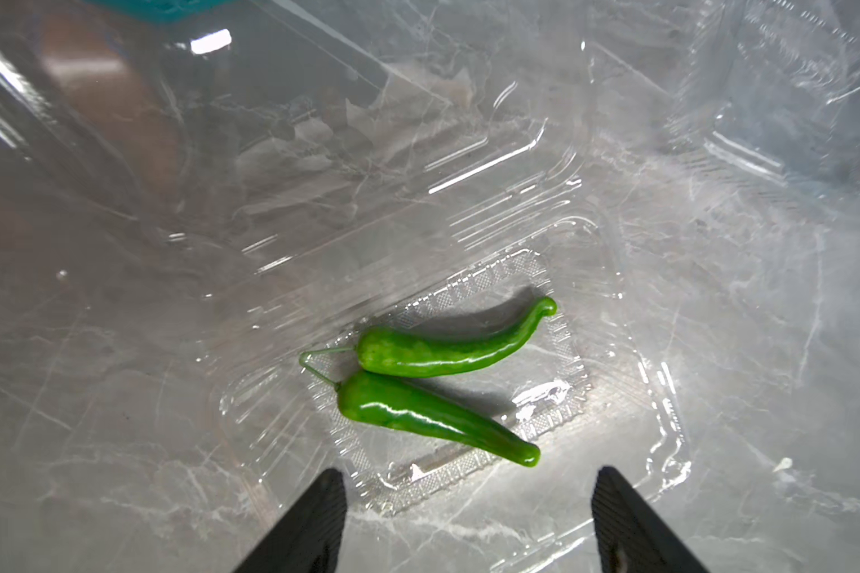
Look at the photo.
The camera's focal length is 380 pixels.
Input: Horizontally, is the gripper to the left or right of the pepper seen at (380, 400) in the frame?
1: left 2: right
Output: 2
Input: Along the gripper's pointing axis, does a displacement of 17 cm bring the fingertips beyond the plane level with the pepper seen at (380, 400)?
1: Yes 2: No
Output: 1
